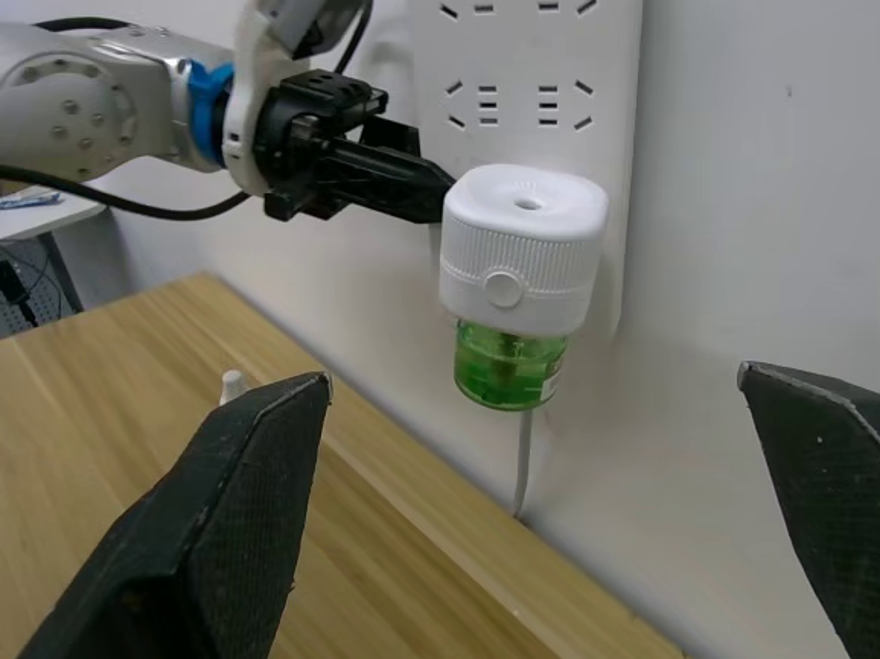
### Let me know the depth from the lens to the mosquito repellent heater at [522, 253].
~0.195 metres

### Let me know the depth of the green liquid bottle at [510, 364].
~0.226 metres

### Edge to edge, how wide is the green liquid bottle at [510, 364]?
~0.041 metres

